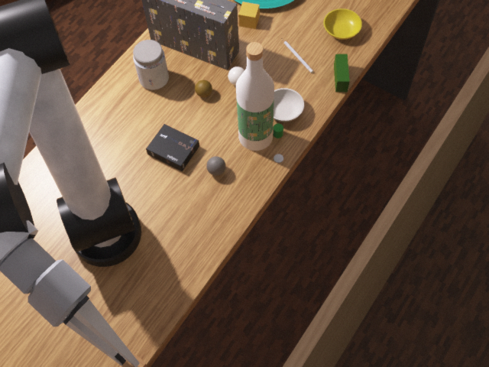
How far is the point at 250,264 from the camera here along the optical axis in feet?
6.61

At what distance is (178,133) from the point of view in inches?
57.13

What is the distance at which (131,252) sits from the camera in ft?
4.38

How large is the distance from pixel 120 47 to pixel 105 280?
4.280 feet

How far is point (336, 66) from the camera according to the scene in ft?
4.95

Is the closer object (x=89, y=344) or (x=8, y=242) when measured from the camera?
(x=8, y=242)

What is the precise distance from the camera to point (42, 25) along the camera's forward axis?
0.92 m

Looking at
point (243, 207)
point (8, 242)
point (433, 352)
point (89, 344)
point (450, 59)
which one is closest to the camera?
point (8, 242)

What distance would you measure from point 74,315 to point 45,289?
0.192 ft

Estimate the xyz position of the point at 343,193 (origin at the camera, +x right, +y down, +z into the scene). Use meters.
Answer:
(0.317, 0.033, 2.119)

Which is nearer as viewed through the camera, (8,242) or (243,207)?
(8,242)

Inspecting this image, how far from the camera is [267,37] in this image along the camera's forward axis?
5.262ft

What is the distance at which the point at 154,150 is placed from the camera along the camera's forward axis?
56.40 inches

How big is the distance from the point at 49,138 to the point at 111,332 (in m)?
0.36

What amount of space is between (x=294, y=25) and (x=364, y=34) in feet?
0.56

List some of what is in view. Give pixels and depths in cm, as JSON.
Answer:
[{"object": "block", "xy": [341, 73], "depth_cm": 149.9}, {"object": "box", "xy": [173, 147], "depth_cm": 143.4}]

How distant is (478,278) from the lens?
6.487ft

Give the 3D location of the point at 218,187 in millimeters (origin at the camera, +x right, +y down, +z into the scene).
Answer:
(-56, 9, 1415)
